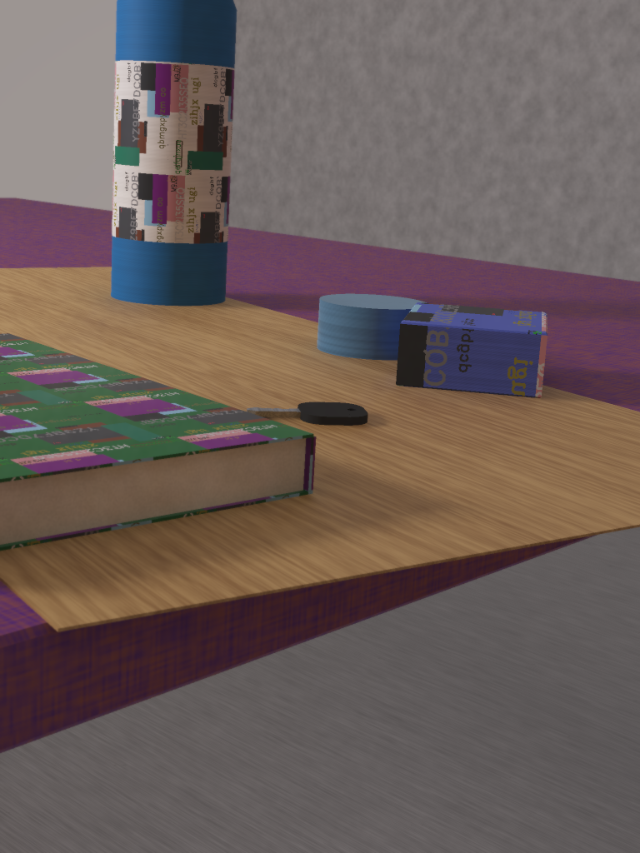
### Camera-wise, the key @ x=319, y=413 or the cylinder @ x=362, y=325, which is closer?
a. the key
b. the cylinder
a

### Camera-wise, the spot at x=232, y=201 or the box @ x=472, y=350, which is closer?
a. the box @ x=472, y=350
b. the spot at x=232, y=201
a

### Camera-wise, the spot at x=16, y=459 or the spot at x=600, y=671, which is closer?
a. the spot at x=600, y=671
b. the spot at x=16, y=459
b

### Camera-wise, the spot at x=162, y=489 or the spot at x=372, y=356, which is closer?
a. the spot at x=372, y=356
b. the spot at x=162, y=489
b

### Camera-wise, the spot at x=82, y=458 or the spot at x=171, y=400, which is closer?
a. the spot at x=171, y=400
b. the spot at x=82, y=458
b

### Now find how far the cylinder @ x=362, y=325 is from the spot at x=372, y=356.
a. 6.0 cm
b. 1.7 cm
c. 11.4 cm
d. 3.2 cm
b

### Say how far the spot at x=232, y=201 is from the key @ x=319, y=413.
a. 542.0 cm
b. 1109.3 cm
a

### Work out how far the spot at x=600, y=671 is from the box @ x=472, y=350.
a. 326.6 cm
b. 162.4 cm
b

